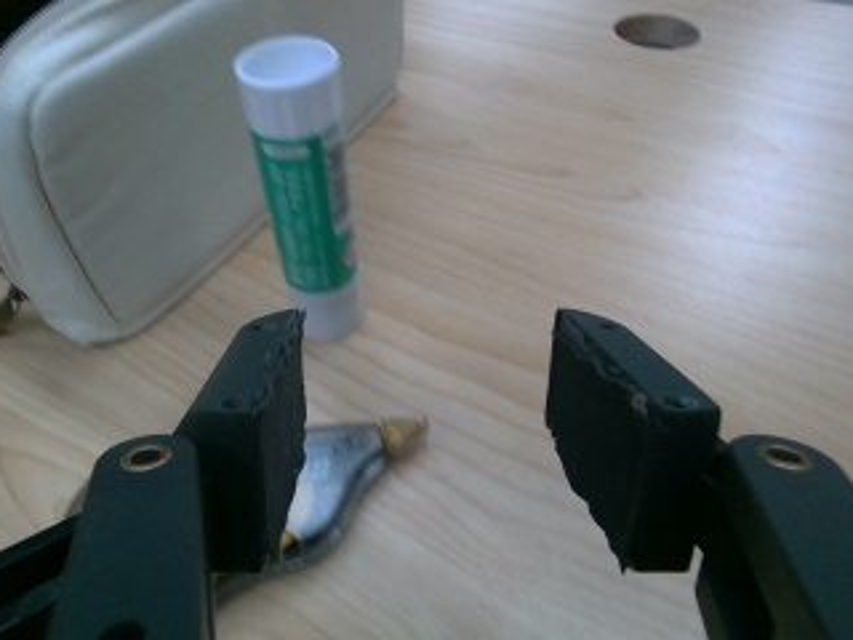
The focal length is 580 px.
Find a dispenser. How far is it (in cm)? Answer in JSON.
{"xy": [342, 486], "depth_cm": 15.7}
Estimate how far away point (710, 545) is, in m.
0.070
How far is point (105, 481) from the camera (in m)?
0.063
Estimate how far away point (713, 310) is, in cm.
20.7
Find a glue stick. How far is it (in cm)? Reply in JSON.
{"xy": [307, 180], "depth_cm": 15.3}
